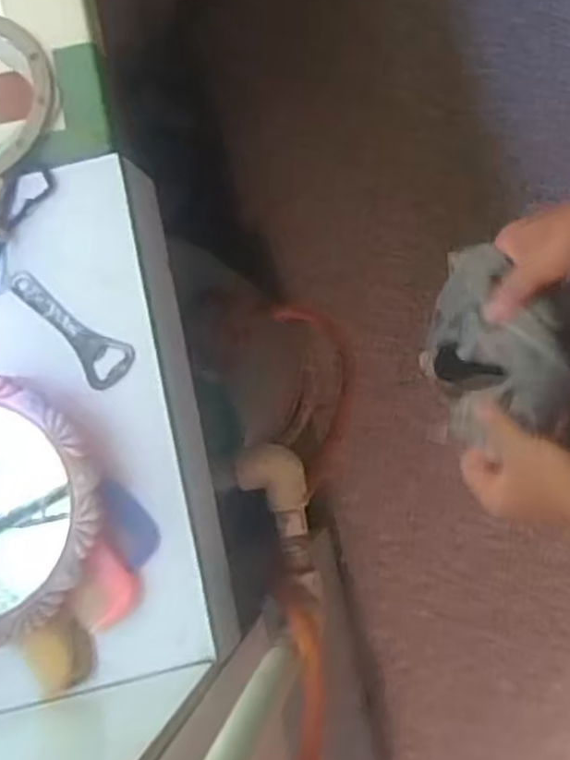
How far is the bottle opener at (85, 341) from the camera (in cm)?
51.6
